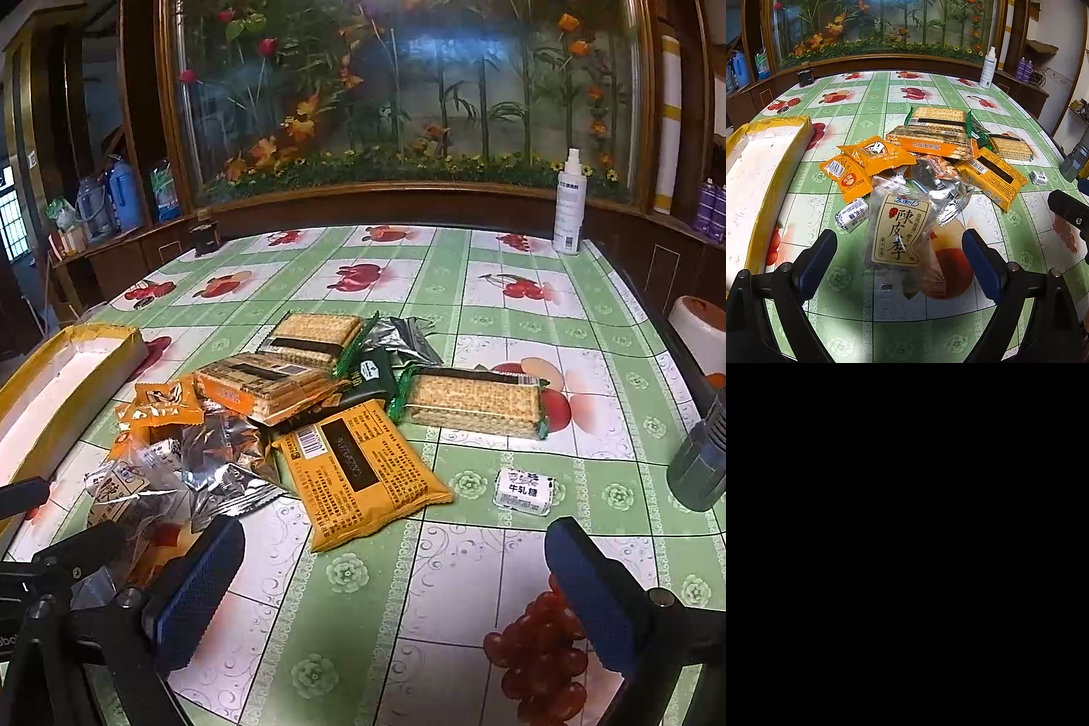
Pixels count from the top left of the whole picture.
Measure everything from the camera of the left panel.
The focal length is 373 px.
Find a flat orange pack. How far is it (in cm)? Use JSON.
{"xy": [359, 468], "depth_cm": 20.5}
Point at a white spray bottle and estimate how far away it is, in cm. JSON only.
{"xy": [569, 202], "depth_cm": 44.7}
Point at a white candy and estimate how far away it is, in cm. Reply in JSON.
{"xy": [525, 491], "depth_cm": 19.1}
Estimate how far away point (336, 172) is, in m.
1.151
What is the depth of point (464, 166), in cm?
106.6
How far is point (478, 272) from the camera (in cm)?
43.9
